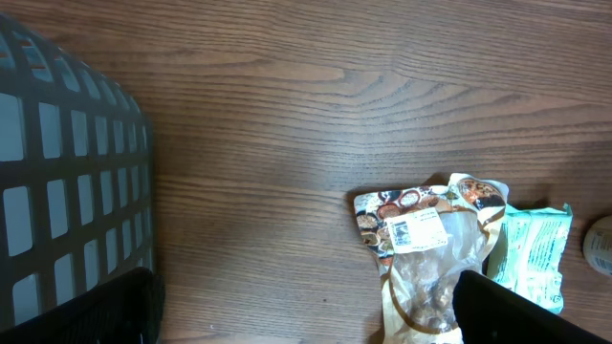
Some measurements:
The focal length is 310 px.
**Question:** So how far away from us is the point at 371,284 in this picture (centimetres)? No need to be exact.
**Answer:** 33 cm

**Question:** Depth to the point at 288,69, please. Answer in centimetres. No need to be exact.
**Answer:** 30 cm

**Question:** What's the 3D distance the point at 371,284 to the point at 457,268 (centimetres)? No need to be exact.
**Answer:** 9 cm

**Question:** Looking at this photo, what's the depth of the point at 270,290 (centimetres)? No need to be exact.
**Answer:** 32 cm

**Question:** Compute the depth of the point at 333,105 in camera coordinates. Answer in centimetres. No need to be exact.
**Answer:** 31 cm

**Question:** Now find how far the point at 288,69 is from the point at 501,258. Answer in centimetres. No need to be exact.
**Answer:** 28 cm

